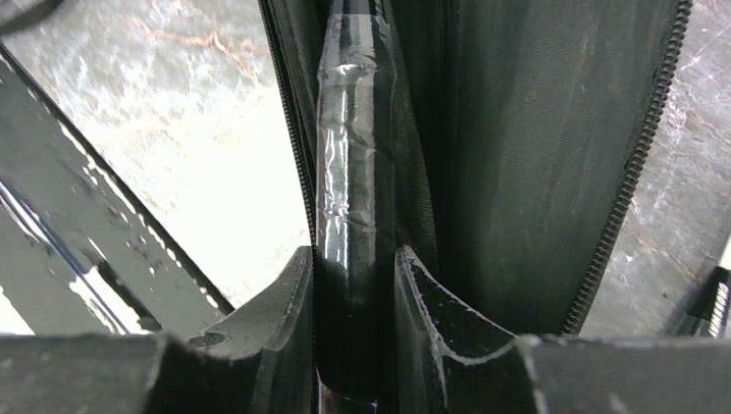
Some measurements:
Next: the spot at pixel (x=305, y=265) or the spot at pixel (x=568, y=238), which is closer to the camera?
spot at pixel (x=305, y=265)

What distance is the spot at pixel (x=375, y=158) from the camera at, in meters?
0.130

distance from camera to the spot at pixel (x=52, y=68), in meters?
0.299

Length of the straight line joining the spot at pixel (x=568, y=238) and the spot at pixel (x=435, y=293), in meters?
0.123

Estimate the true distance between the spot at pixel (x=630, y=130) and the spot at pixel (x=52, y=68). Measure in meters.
0.354

